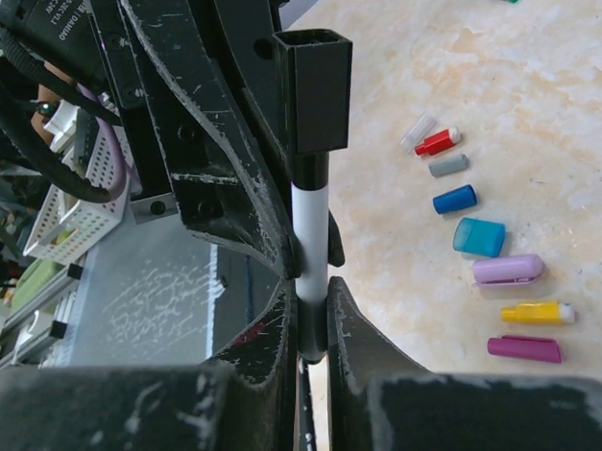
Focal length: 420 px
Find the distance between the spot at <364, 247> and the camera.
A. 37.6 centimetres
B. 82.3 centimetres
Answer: A
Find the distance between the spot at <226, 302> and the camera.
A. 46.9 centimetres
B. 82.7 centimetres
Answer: A
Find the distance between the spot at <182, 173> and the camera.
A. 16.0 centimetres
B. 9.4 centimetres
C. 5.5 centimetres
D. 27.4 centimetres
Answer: A
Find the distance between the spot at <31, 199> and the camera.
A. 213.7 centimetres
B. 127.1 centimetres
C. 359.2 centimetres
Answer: C
